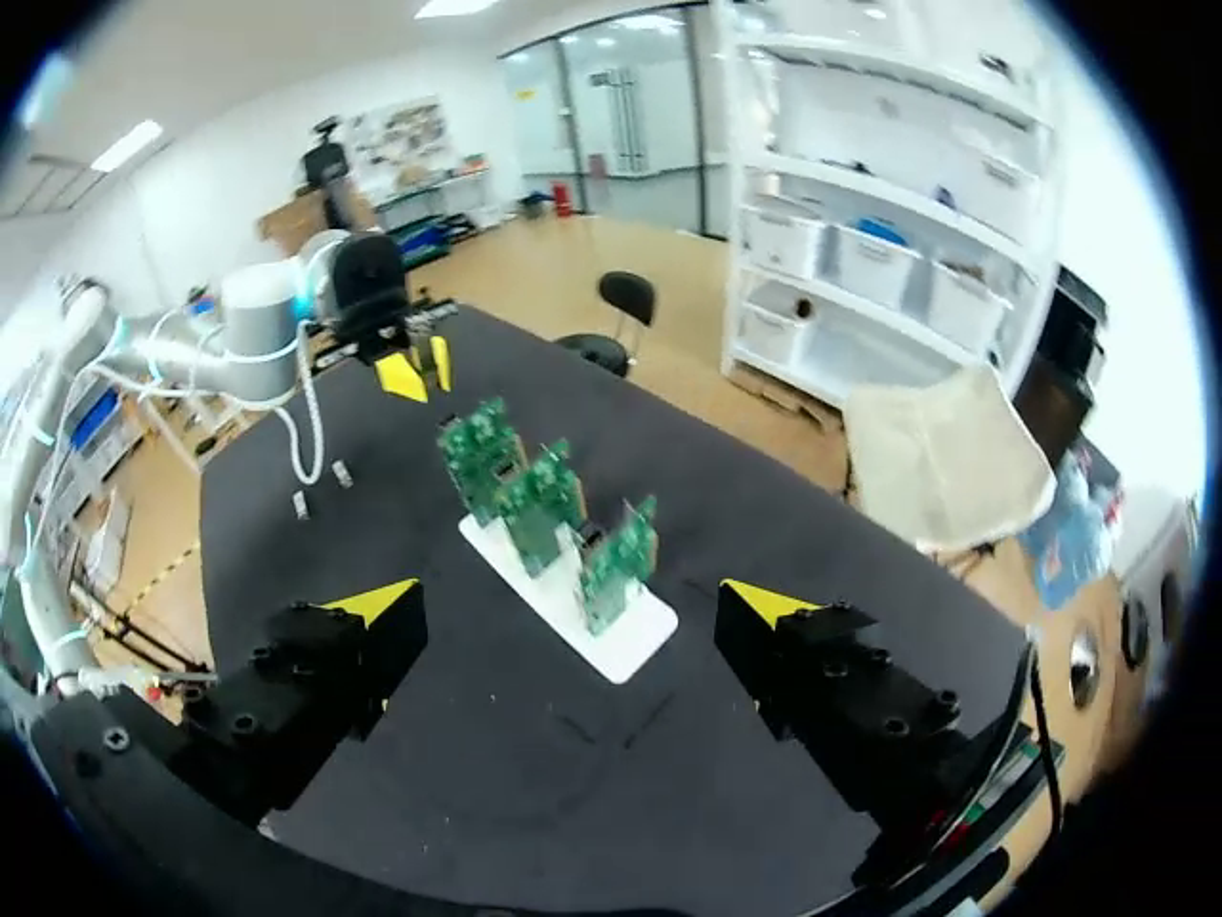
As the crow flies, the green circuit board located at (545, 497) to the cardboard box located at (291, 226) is 347.0 cm.
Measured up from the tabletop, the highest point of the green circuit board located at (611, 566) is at 14.5 cm.
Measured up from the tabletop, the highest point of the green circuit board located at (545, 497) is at 13.7 cm.
